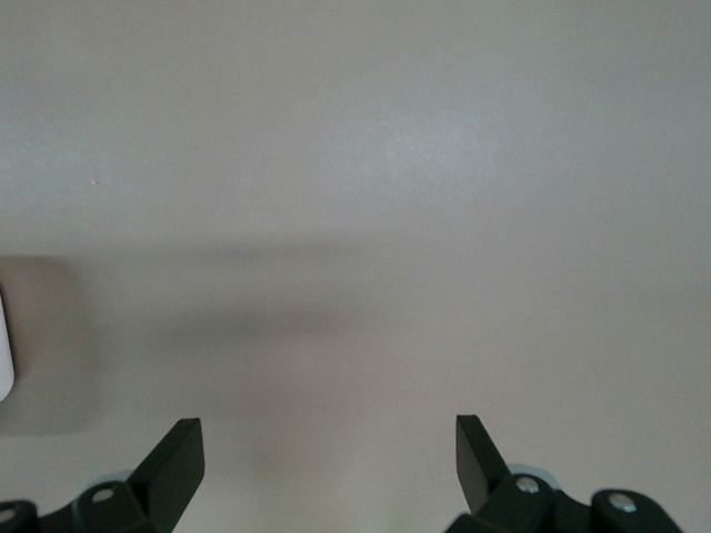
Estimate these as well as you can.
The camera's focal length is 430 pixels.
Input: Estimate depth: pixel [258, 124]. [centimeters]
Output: 52.4 cm
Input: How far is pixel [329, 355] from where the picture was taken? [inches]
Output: 22.9 in
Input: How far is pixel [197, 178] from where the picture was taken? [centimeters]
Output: 53.6 cm
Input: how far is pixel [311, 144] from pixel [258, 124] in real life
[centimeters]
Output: 6.9 cm
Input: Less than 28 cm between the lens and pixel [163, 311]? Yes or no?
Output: No
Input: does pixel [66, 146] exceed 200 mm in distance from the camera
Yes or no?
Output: Yes
